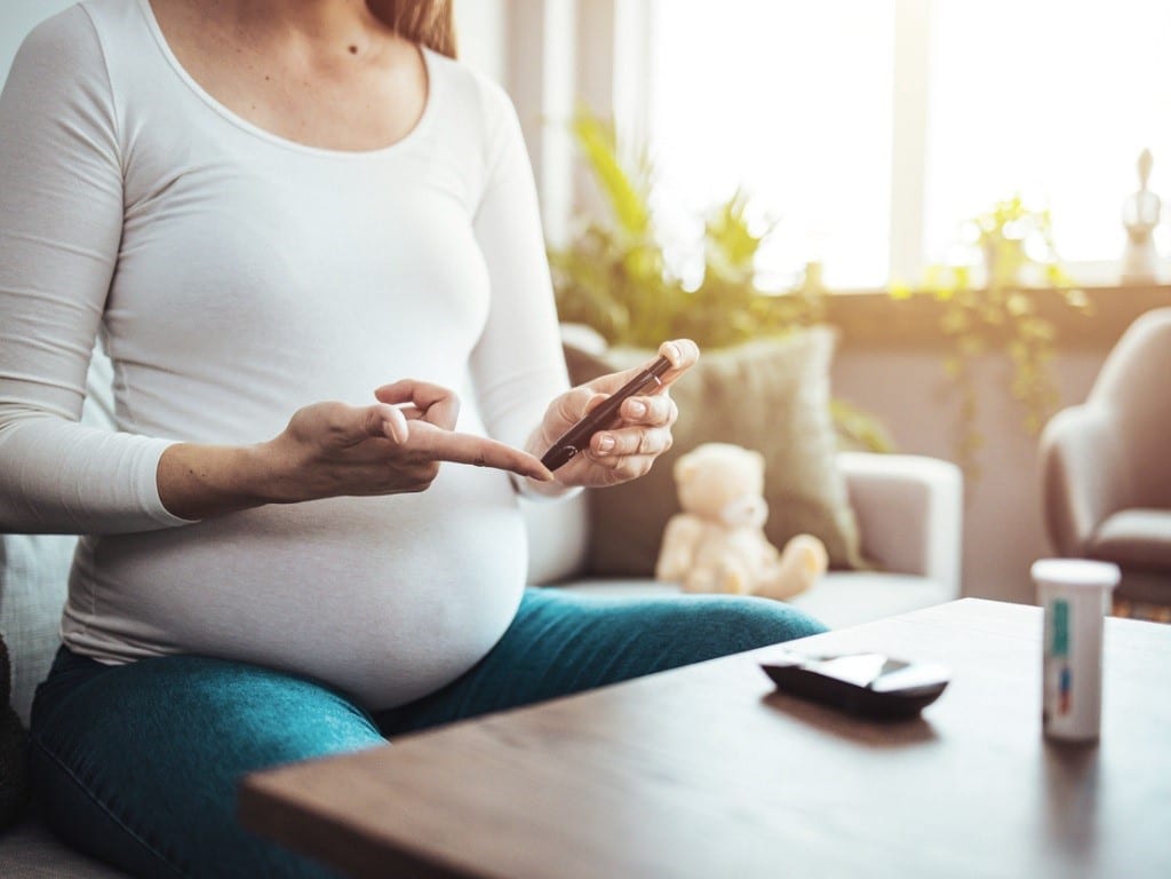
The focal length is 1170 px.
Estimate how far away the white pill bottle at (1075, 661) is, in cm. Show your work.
Opposite edges: (1075, 559), (1075, 743)
Physical size ≈ 9.7 cm
Size in the image = 743 − 559 = 184 px
Depth = focal length × physical size ÷ size in the image = 1170 × 9.7 ÷ 184 = 61.7 cm
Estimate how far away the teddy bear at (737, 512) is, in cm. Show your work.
Opposite edges: (657, 560), (828, 560)
Physical size ≈ 29.5 cm
Size in the image = 828 − 657 = 171 px
Depth = focal length × physical size ÷ size in the image = 1170 × 29.5 ÷ 171 = 201.8 cm
